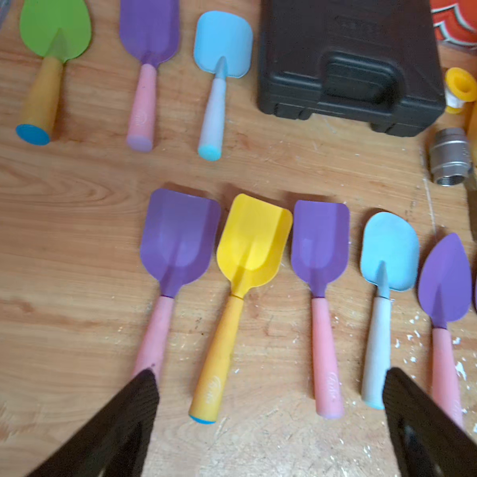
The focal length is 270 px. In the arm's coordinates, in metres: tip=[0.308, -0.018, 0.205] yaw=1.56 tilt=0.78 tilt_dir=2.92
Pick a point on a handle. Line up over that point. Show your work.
Handle: at (206, 400)
Where the gripper would land: (232, 341)
Gap right in the picture ≈ -0.022 m
Gap up in the picture ≈ -0.043 m
Picture right, in the arm's axes = (cos(yaw), sin(yaw)) = (cos(1.56), sin(1.56)) = (0.011, 1.000)
Picture up, in the arm's axes = (-sin(yaw), cos(yaw)) = (-1.000, 0.011)
Move = gap right × picture right + gap up × picture up = -0.022 × (0.011, 1.000) + (-0.043) × (-1.000, 0.011) = (0.043, -0.022) m
New position = tip + move = (0.308, -0.018) + (0.043, -0.022) = (0.351, -0.040) m
Length of the move = √(0.043² + (-0.022)²) = 0.048 m
Already lined up (within 0.02 m)? 0.048 ≥ 0.02, so no
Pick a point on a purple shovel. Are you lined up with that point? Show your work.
Purple shovel: at (320, 219)
Where the gripper would land: (232, 341)
Gap right in the picture ≈ 0.094 m
Gap up in the picture ≈ 0.119 m
Picture right, in the arm's axes = (cos(yaw), sin(yaw)) = (cos(1.56), sin(1.56)) = (0.011, 1.000)
Picture up, in the arm's axes = (-sin(yaw), cos(yaw)) = (-1.000, 0.011)
Move = gap right × picture right + gap up × picture up = 0.094 × (0.011, 1.000) + 0.119 × (-1.000, 0.011) = (-0.118, 0.095) m
New position = tip + move = (0.308, -0.018) + (-0.118, 0.095) = (0.190, 0.077) m
Length of the move = √((-0.118)² + 0.095²) = 0.151 m
Lined up (within 0.02 m)? 0.151 ≥ 0.02, so no
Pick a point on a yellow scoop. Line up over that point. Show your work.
Yellow scoop: at (257, 229)
Where the gripper would land: (232, 341)
Gap right in the picture ≈ 0.024 m
Gap up in the picture ≈ 0.107 m
Picture right, in the arm's axes = (cos(yaw), sin(yaw)) = (cos(1.56), sin(1.56)) = (0.011, 1.000)
Picture up, in the arm's axes = (-sin(yaw), cos(yaw)) = (-1.000, 0.011)
Move = gap right × picture right + gap up × picture up = 0.024 × (0.011, 1.000) + 0.107 × (-1.000, 0.011) = (-0.107, 0.025) m
New position = tip + move = (0.308, -0.018) + (-0.107, 0.025) = (0.201, 0.007) m
Length of the move = √((-0.107)² + 0.025²) = 0.110 m
Already lined up (within 0.02 m)? 0.110 ≥ 0.02, so no
